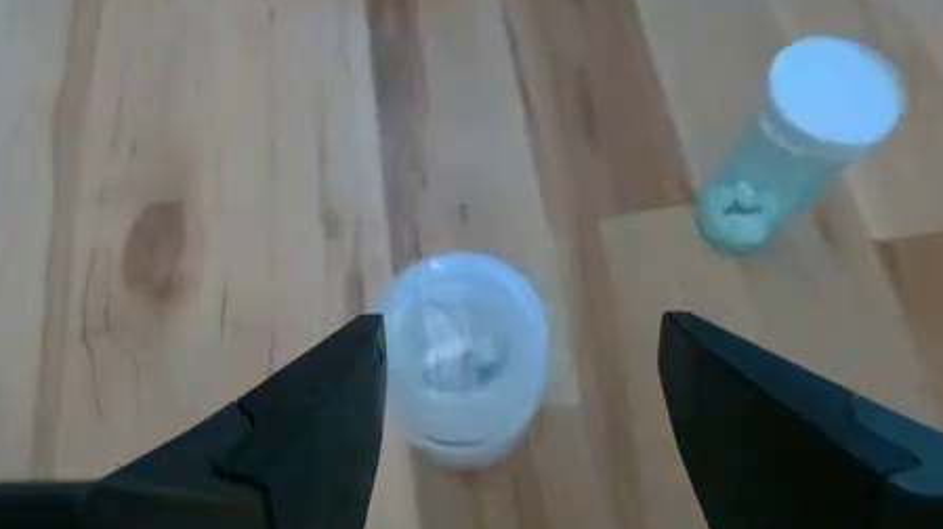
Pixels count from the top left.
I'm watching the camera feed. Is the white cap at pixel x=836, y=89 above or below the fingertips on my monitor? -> above
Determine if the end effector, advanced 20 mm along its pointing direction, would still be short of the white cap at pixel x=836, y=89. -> yes
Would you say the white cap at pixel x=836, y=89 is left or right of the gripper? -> right
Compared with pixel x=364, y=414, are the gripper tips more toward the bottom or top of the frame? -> top
